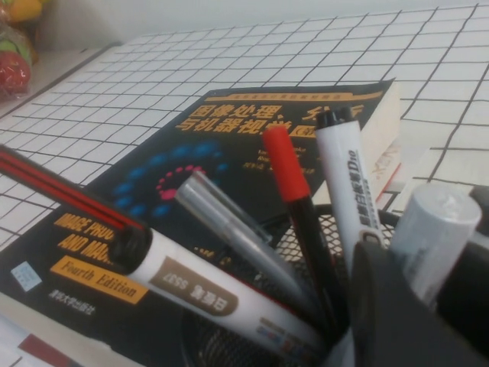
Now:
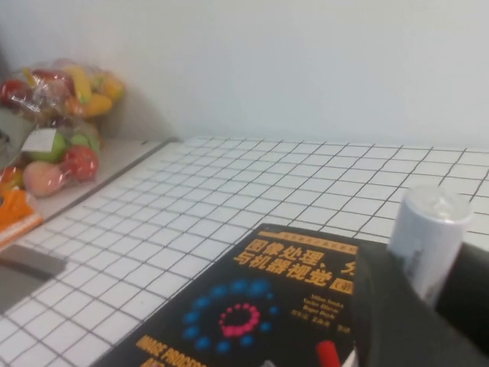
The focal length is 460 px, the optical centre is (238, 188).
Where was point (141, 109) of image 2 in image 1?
[75, 11]
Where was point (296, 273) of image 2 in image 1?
[248, 128]
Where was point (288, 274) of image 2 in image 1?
[239, 131]
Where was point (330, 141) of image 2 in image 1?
[289, 20]
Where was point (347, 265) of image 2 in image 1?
[309, 112]
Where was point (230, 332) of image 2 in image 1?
[169, 195]
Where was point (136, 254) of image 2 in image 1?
[71, 151]
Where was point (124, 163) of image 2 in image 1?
[60, 71]
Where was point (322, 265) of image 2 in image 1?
[280, 117]
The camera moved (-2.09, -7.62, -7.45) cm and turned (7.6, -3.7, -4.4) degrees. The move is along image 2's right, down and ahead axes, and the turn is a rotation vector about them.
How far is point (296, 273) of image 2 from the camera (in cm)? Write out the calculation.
Same point in image 1: (248, 128)
Lens distortion: small
With the camera's turn undone = (248, 128) rotated by (-7.6, 3.7, 4.4) degrees = (280, 191)
Shift in y = 191 - 273 = -82 px
Pixels from centre = 191 - 188 = 3 px
Depth = (focal length * move down - pixels from centre * move ahead) / shift = (460 * (-7.62) - 3 * (-7.45)) / (-82) = (-3505.2 - (-22.35)) / (-82) = -3482.85 / (-82) = 42.5 cm
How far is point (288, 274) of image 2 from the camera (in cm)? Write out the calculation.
Same point in image 1: (239, 131)
Lens distortion: small
With the camera's turn undone = (239, 131) rotated by (-7.6, 3.7, 4.4) degrees = (271, 194)
Shift in y = 194 - 274 = -80 px
Pixels from centre = 194 - 188 = 6 px
Depth = (focal length * move down - pixels from centre * move ahead) / shift = (460 * (-7.62) - 6 * (-7.45)) / (-80) = (-3505.2 - (-44.7)) / (-80) = -3460.5 / (-80) = 43.3 cm
